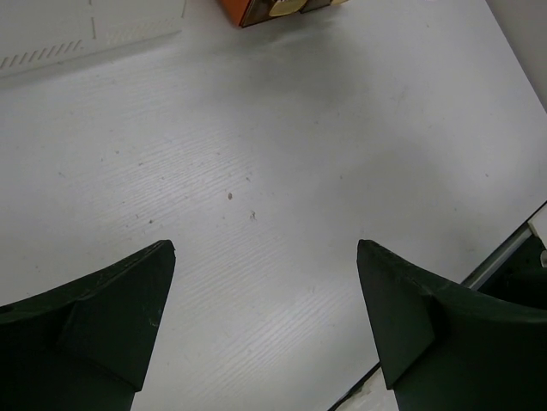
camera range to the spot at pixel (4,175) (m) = 0.237
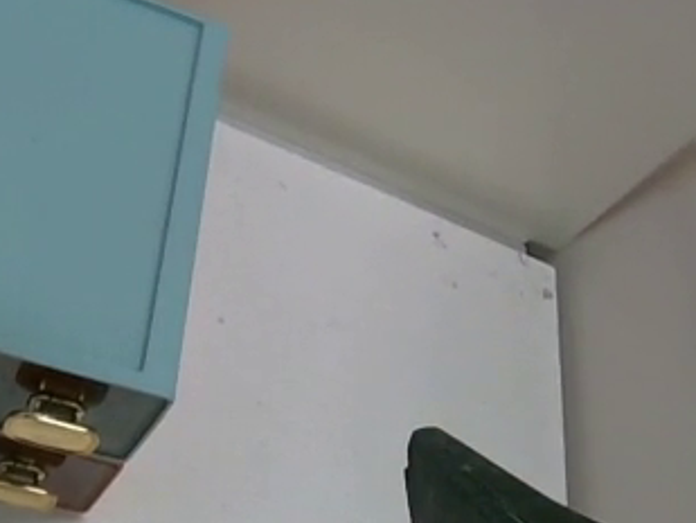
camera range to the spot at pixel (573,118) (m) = 0.677
